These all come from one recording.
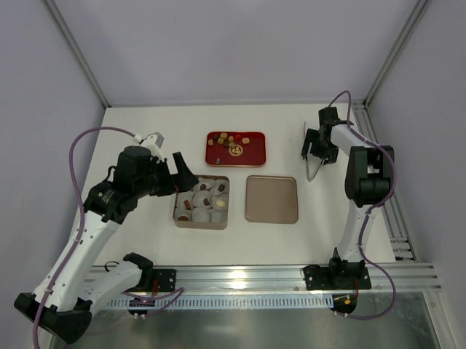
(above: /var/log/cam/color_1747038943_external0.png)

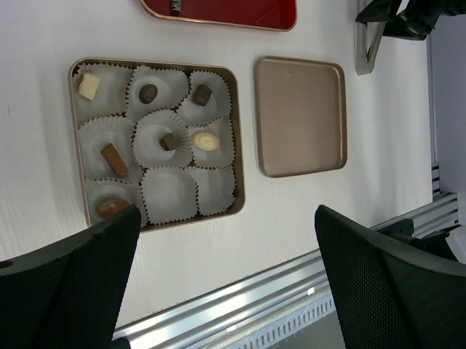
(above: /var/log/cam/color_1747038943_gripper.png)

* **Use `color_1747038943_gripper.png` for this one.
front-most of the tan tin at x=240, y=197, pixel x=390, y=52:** the tan tin at x=240, y=197
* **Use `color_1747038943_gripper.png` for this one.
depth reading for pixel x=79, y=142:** 29.4 centimetres
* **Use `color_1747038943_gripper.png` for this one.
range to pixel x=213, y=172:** 38.0 centimetres
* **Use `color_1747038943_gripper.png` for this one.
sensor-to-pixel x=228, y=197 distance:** 38.6 centimetres
